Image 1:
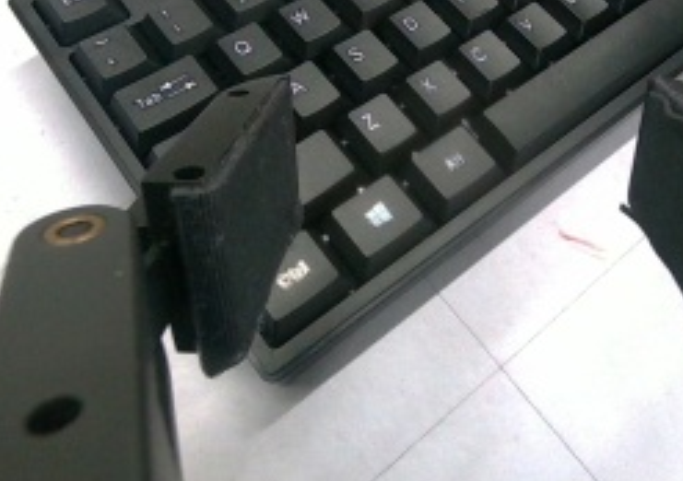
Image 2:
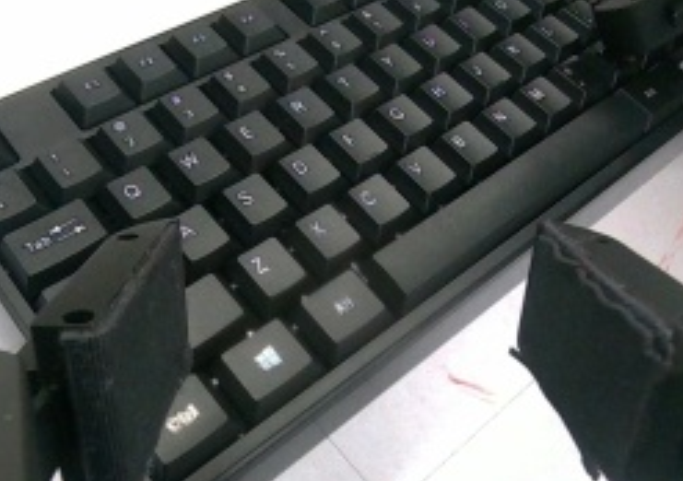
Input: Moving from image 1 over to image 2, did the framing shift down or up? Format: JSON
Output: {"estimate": "up"}
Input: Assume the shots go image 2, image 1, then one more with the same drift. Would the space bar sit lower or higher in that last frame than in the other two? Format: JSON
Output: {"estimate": "higher"}
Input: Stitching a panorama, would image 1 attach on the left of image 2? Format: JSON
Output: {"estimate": "yes"}
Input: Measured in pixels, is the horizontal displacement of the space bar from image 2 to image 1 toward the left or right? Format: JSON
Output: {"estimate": "right"}
